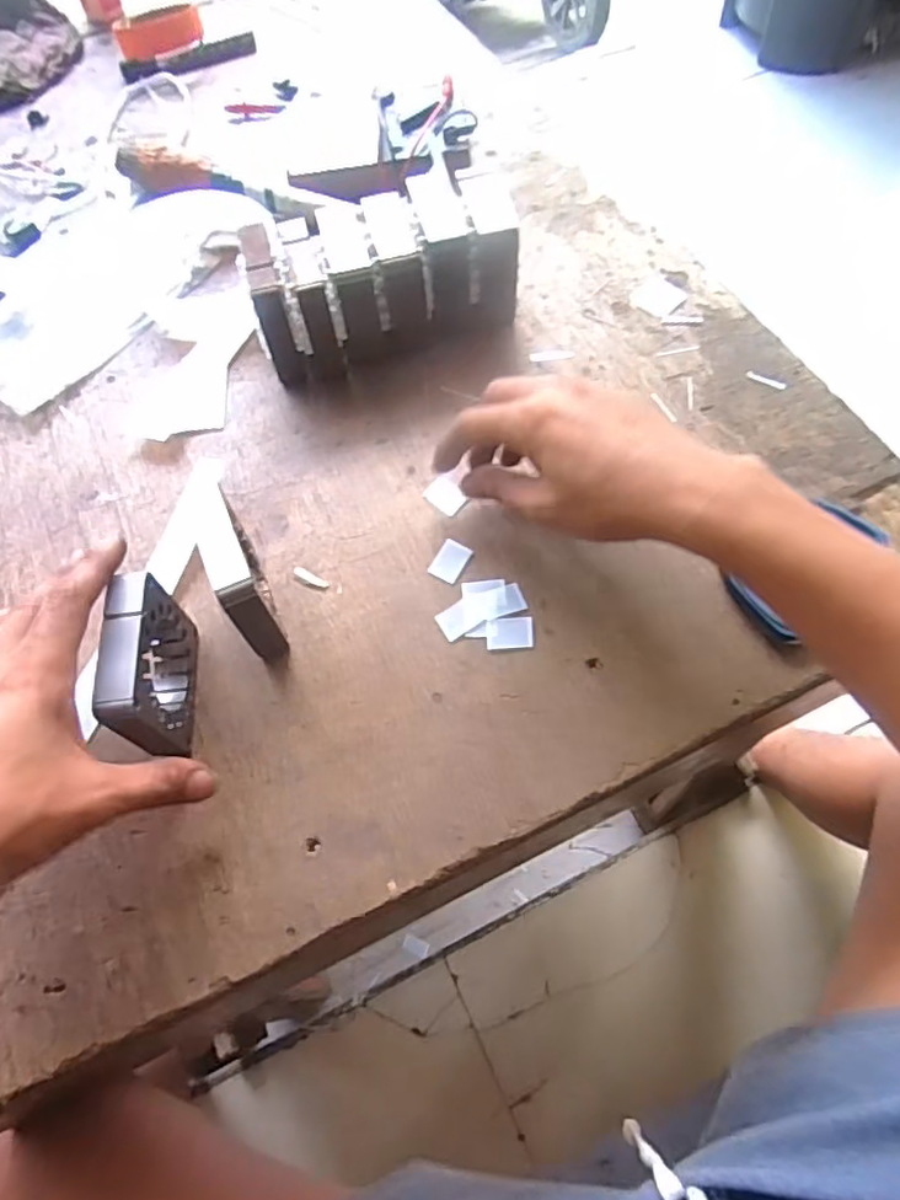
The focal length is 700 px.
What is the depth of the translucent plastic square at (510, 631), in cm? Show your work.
Endpoints: (485, 633), (534, 633)
Actual size ≈ 2.7 cm
Size in the image = 534 − 485 = 49 px
Distance from the camera = focal length × actual size / size in the image = 700 × 2.7 / 49 = 38.6 cm
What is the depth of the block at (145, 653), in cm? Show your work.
Endpoints: (151, 574), (141, 749)
Actual size ≈ 9.0 cm
Size in the image = √((151 − 141)² + (749 − 574)²) = 175 px
Distance from the camera = focal length × actual size / size in the image = 700 × 9.0 / 175 = 36.0 cm
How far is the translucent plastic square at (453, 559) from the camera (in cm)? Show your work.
Endpoints: (460, 543), (439, 580)
Actual size ≈ 2.5 cm
Size in the image = √((460 − 439)² + (580 − 543)²) = 43 px
Distance from the camera = focal length × actual size / size in the image = 700 × 2.5 / 43 = 40.7 cm
